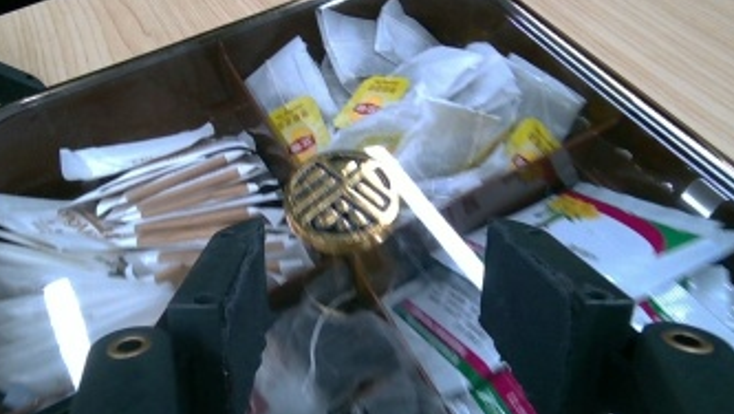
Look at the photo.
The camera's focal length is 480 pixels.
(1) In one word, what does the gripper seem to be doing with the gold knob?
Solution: Grasping
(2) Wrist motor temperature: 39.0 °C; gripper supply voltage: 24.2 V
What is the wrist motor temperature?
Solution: The wrist motor temperature is 39.0 °C.
(3) From where this photo was taken, how far away is the round gold knob at (344, 201) (centimeters)?
Solution: Around 13.3 centimeters
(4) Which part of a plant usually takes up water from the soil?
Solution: The roots
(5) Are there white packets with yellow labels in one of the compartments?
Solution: Yes, there are.
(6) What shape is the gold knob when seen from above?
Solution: Round
(7) How far from the spot at (283, 84) is the round gold knob at (344, 201) (centimeters)?
Solution: Around 11.0 centimeters
